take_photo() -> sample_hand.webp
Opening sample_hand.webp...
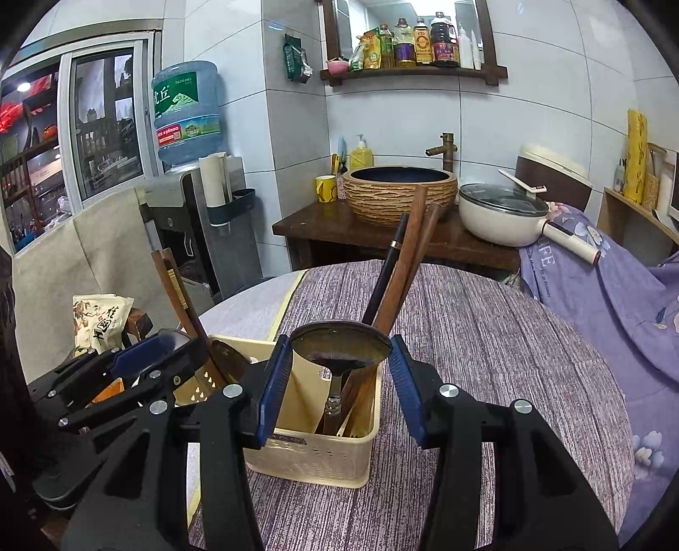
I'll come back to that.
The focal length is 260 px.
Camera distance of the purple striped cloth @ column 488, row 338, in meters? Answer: Somewhere near 0.36 m.
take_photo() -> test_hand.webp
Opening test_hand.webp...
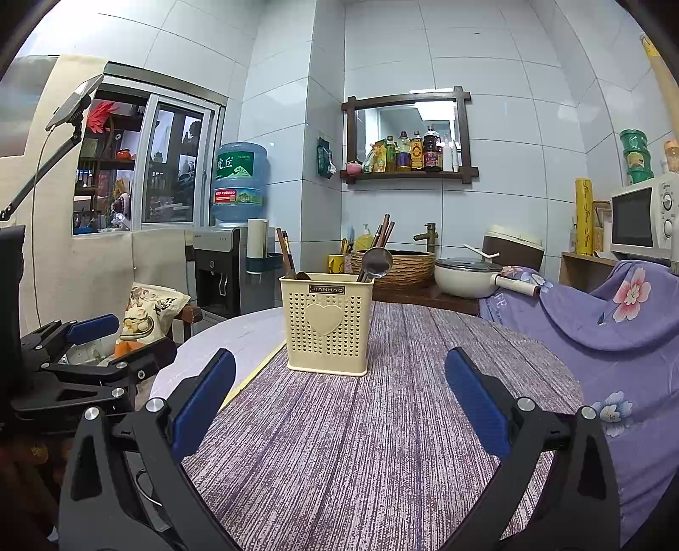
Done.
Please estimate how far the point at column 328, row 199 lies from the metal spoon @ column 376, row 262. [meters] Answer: ~1.09 m
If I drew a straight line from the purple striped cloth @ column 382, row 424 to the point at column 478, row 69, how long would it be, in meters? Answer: Best guess: 1.73 m.
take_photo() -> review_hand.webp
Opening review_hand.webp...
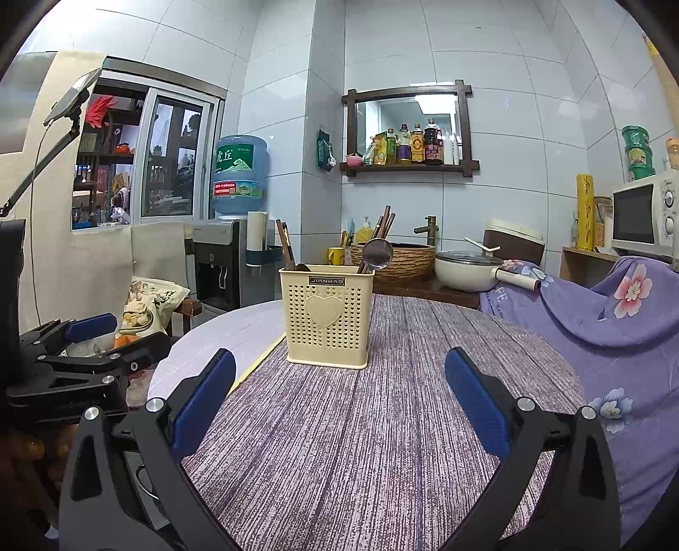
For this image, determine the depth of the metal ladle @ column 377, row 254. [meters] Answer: The metal ladle @ column 377, row 254 sits about 0.39 m away.
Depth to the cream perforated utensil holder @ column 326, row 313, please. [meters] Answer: It's 0.39 m away.
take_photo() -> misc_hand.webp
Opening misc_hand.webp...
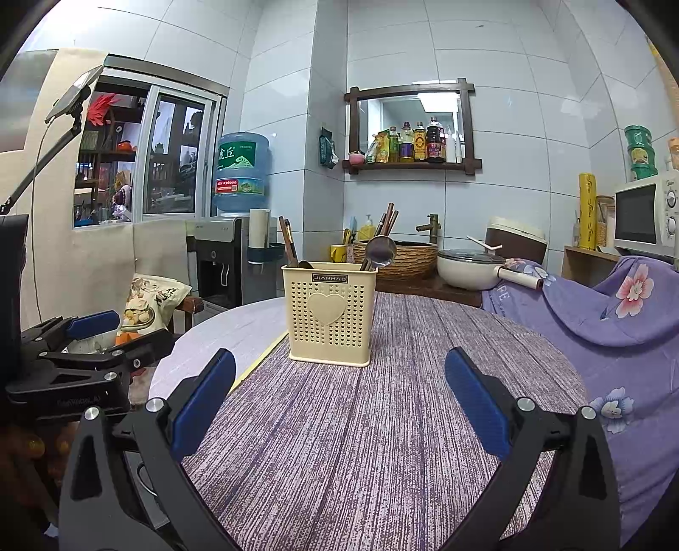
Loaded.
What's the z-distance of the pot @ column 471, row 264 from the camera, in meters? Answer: Approximately 0.83 m.
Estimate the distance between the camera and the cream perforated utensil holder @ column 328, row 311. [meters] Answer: Maybe 0.39 m.
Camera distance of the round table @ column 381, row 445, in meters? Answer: The round table @ column 381, row 445 sits about 0.23 m away.
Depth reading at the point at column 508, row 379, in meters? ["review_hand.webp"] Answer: 0.33 m.
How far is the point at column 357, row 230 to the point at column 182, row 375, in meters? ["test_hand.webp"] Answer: It's about 1.28 m.
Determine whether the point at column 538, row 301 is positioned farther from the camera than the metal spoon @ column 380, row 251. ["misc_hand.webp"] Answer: Yes
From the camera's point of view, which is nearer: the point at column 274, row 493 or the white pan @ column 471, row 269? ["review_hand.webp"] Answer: Closer: the point at column 274, row 493
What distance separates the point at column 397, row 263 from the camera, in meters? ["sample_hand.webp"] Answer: It's 0.13 m away.
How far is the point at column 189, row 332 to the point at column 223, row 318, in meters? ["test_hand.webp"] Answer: I get 0.45 m.
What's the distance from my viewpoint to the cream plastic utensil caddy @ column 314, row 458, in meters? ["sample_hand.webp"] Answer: The depth is 0.15 m.
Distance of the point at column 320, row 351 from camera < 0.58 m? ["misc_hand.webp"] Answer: Yes
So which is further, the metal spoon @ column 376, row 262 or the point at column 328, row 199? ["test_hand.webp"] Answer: The point at column 328, row 199 is further away.
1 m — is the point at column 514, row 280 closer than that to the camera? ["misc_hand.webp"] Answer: Yes
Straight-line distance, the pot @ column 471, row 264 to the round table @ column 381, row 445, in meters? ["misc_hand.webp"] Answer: About 0.76 m apart.
